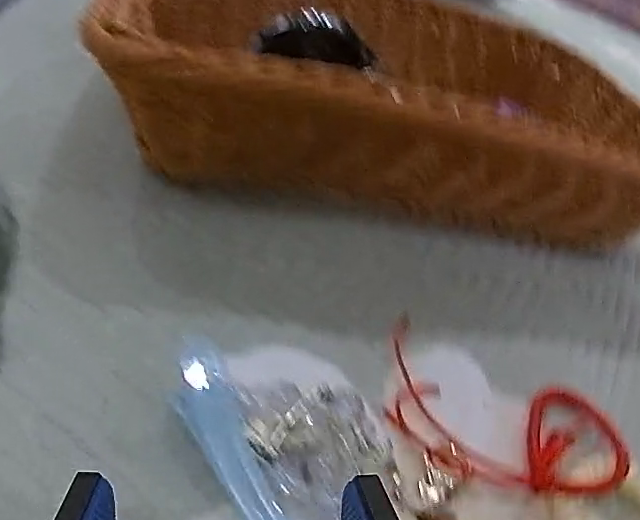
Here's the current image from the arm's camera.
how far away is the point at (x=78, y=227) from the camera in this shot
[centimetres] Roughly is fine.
Approx. 21 cm.

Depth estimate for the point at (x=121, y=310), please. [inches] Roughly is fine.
Approx. 7 in.

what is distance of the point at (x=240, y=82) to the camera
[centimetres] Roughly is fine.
Approx. 19 cm.

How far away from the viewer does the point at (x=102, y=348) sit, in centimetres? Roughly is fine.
Approx. 17 cm.

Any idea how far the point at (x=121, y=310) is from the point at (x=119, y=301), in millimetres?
Approx. 4 mm.

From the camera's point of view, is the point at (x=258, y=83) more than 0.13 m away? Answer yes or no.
Yes.

